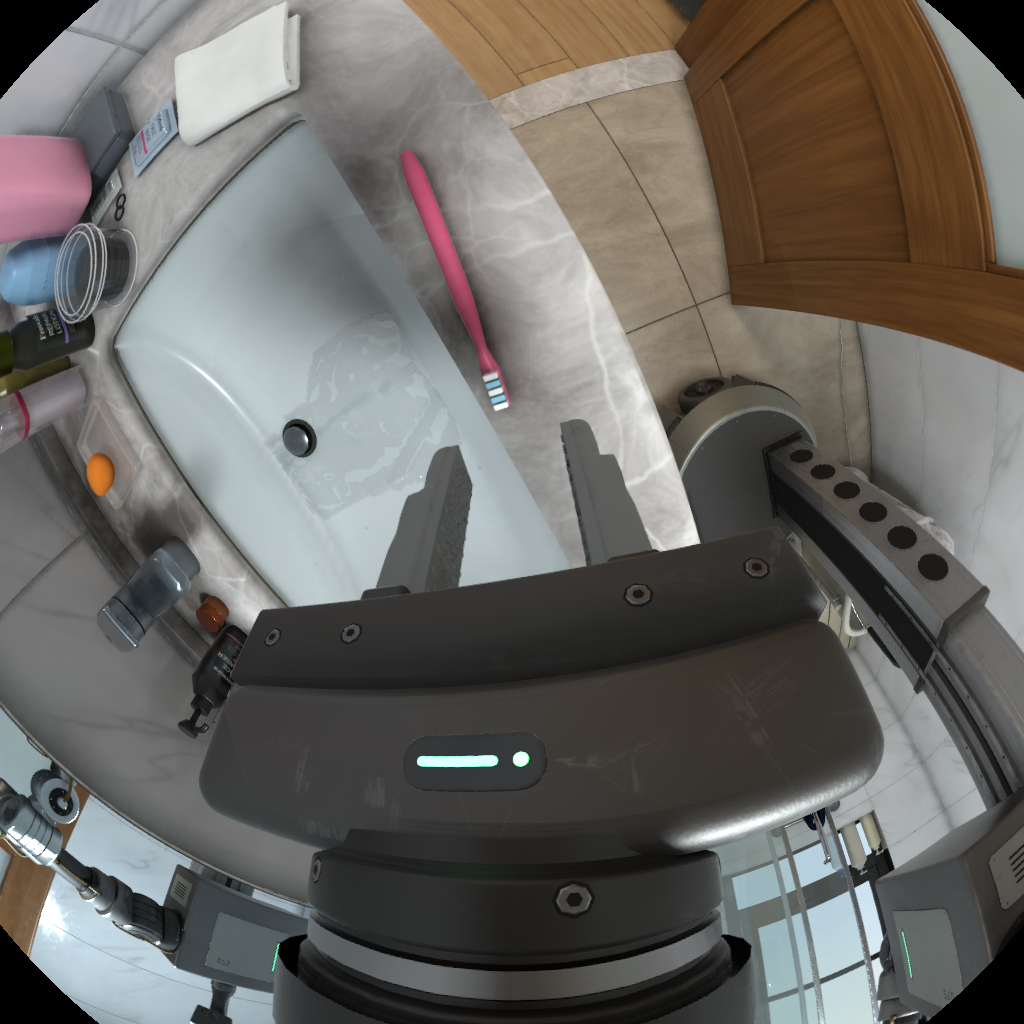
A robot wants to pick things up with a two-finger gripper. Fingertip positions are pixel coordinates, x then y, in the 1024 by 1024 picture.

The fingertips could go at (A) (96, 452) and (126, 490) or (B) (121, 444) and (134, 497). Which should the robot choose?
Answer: A

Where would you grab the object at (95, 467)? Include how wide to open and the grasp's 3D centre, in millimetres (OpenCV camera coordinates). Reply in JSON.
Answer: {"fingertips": [[105, 440], [116, 491]], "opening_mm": 61, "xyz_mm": [-427, -48, 265]}

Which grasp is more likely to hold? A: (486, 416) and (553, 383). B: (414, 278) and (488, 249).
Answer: B

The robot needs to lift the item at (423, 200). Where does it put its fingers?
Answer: [[428, 284], [482, 263]]

